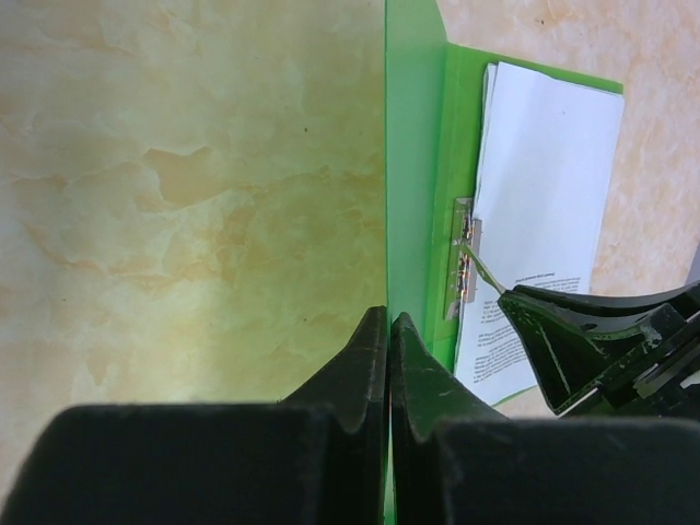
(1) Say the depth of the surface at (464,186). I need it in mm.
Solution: Approximately 356 mm.
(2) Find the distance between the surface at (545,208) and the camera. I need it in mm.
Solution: About 424 mm from the camera.
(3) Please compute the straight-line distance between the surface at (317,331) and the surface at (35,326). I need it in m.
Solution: Approximately 0.151 m.
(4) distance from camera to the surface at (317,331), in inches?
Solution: The surface at (317,331) sits about 12.2 in away.
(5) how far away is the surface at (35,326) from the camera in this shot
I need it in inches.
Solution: The depth is 8.6 in.
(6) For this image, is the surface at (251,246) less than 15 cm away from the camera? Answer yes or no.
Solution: No.
